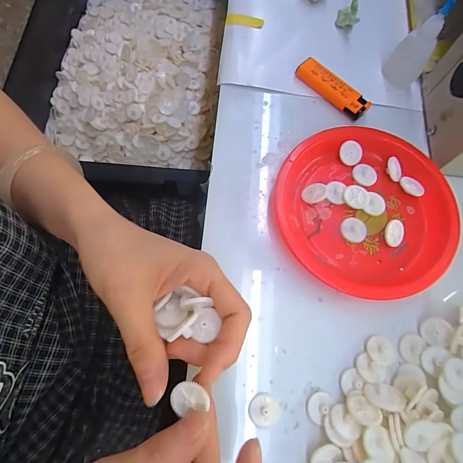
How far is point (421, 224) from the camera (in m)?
0.267
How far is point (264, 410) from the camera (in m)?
0.223
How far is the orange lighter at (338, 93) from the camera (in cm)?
31.9
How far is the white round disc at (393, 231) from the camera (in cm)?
27.0
